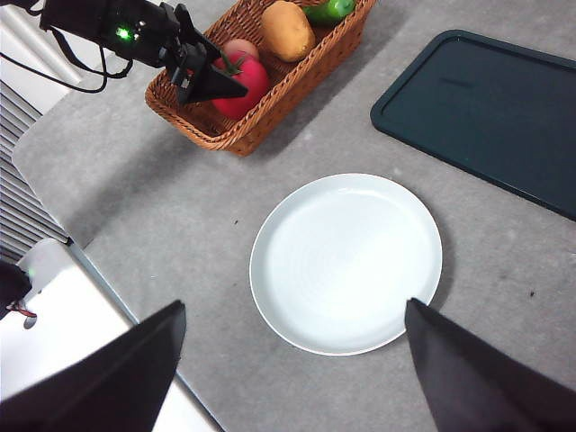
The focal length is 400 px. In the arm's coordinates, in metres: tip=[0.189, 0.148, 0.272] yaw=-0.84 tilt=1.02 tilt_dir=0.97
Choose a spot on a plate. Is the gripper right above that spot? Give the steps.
Plate: pixel (346, 261)
Spot straight below the gripper: (406, 424)
Error right in the picture ≈ -0.034 m
Error up in the picture ≈ 0.140 m
Picture right, in the arm's axes = (cos(yaw), sin(yaw)) = (cos(-0.84), sin(-0.84)) = (0.667, -0.745)
Picture up, in the arm's axes = (-sin(yaw), cos(yaw)) = (0.745, 0.667)
Move = error right × picture right + error up × picture up = -0.034 × (0.667, -0.745) + 0.140 × (0.745, 0.667) = (0.082, 0.119) m
New position = tip + move = (0.189, 0.148) + (0.082, 0.119) = (0.271, 0.267) m
Length of the move = √(0.082² + 0.119²) = 0.145 m
Lined up (within 0.02 m)? 0.145 ≥ 0.02, so no
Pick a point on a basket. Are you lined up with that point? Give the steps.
Basket: pixel (261, 95)
Spot straight below the gripper: (406, 424)
Error right in the picture ≈ -0.111 m
Error up in the picture ≈ 0.351 m
Picture right, in the arm's axes = (cos(yaw), sin(yaw)) = (cos(-0.84), sin(-0.84)) = (0.667, -0.745)
Picture up, in the arm's axes = (-sin(yaw), cos(yaw)) = (0.745, 0.667)
Move = error right × picture right + error up × picture up = -0.111 × (0.667, -0.745) + 0.351 × (0.745, 0.667) = (0.187, 0.317) m
New position = tip + move = (0.189, 0.148) + (0.187, 0.317) = (0.376, 0.465) m
Length of the move = √(0.187² + 0.317²) = 0.368 m
Lined up (within 0.02 m)? 0.368 ≥ 0.02, so no
